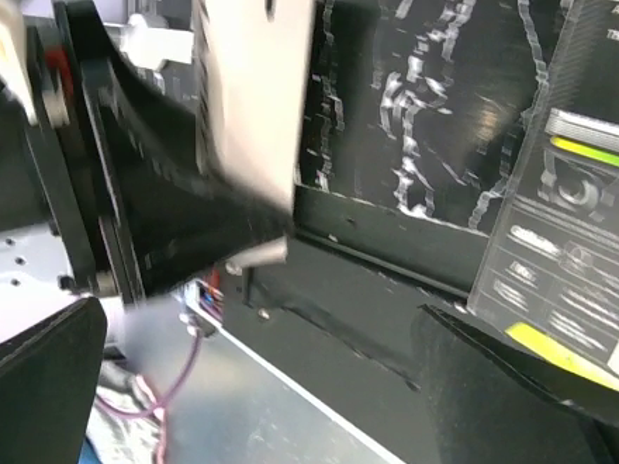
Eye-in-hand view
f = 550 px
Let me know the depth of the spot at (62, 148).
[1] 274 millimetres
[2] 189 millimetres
[2] 189 millimetres
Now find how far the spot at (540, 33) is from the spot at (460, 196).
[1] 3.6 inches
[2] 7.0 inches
[1] 3.6 inches
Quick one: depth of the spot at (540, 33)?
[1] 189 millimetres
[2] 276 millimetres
[2] 276 millimetres
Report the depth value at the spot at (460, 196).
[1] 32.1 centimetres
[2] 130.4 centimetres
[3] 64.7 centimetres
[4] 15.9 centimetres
[1] 32.1 centimetres
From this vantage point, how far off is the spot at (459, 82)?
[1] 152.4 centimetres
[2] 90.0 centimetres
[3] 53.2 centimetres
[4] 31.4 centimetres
[4] 31.4 centimetres
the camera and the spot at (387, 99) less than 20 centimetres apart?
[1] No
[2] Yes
[1] No
